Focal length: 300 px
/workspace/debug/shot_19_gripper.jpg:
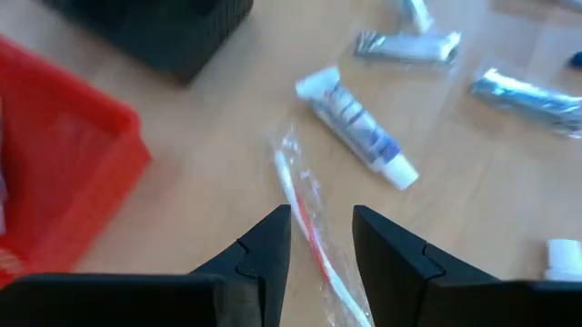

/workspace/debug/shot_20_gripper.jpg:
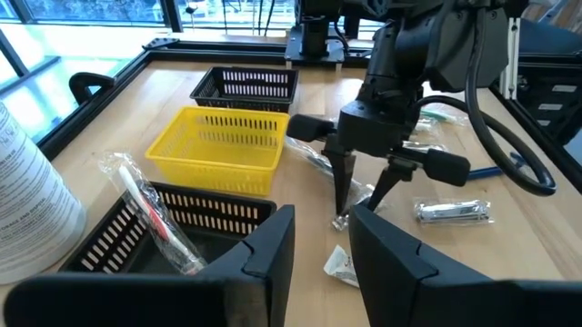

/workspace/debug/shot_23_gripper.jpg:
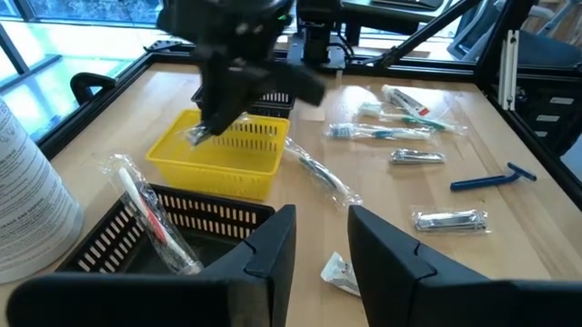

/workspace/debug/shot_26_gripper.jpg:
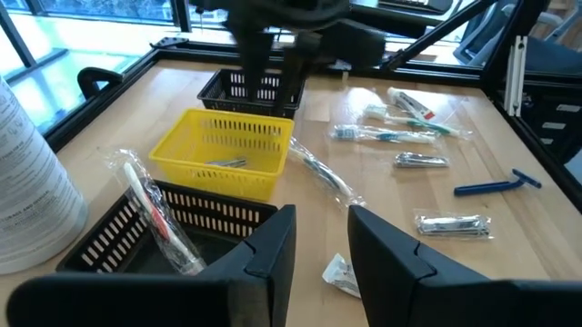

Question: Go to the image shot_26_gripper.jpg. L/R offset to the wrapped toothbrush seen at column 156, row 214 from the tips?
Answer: Should be 141 millimeters to the left.

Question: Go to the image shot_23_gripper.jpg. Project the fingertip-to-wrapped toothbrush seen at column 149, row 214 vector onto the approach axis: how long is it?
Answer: Something like 149 millimeters.

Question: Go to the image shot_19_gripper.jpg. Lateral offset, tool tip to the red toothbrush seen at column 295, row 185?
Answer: Maybe 9 millimeters to the left.

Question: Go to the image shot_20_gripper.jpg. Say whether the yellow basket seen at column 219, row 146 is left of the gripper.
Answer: yes

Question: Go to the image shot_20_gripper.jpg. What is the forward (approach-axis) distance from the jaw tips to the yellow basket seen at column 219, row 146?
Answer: 314 millimeters from the fingertips.

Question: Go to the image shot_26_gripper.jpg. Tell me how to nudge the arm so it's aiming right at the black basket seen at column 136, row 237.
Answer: Go 172 millimeters to the left and 116 millimeters down.

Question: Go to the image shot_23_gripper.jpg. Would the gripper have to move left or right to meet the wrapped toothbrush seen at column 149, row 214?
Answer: From what I can see, left.

